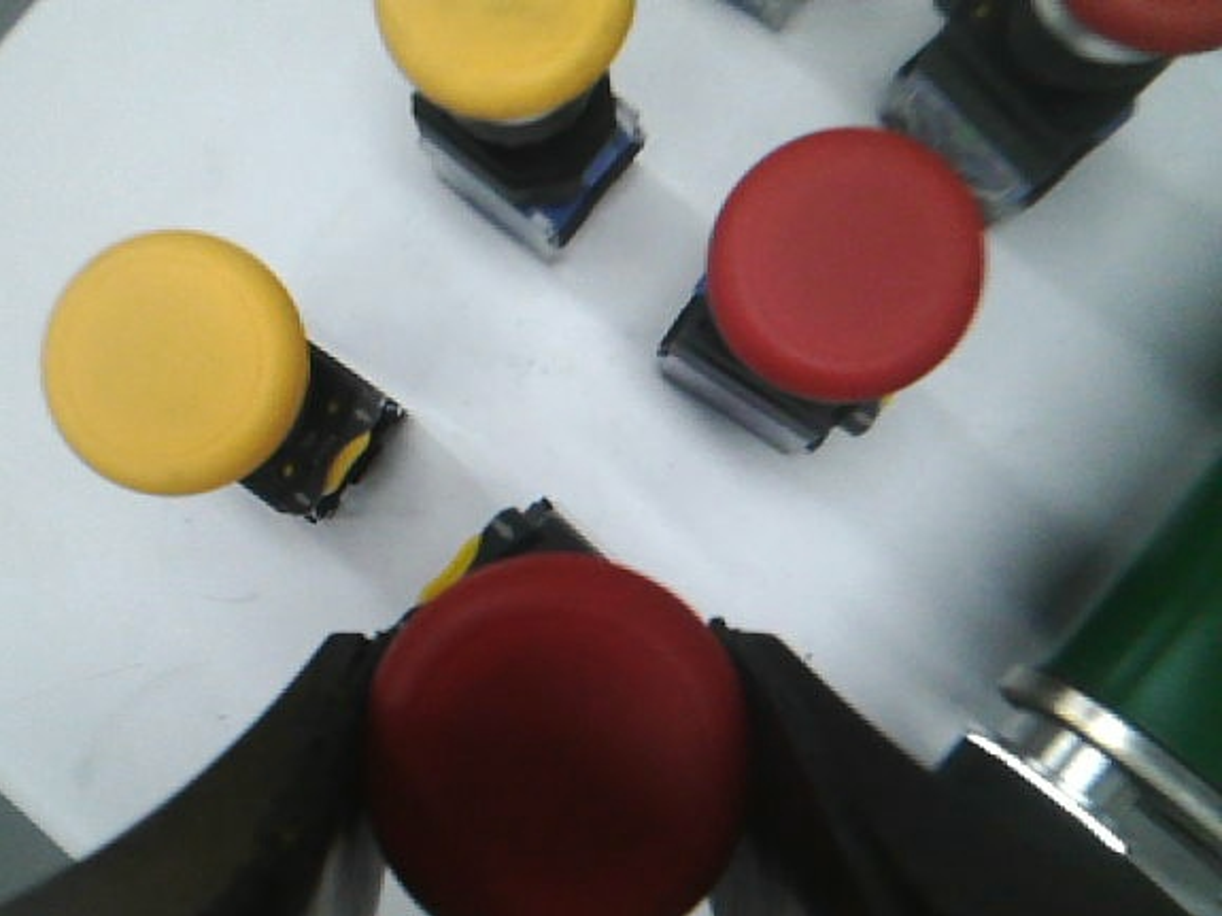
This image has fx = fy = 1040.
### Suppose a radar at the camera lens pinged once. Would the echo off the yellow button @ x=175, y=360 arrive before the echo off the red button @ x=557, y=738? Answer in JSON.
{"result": "no"}

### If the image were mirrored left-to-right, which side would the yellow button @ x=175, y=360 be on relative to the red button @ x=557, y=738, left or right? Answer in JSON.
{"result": "right"}

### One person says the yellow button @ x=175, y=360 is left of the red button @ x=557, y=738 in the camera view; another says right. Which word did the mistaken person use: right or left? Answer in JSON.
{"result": "right"}

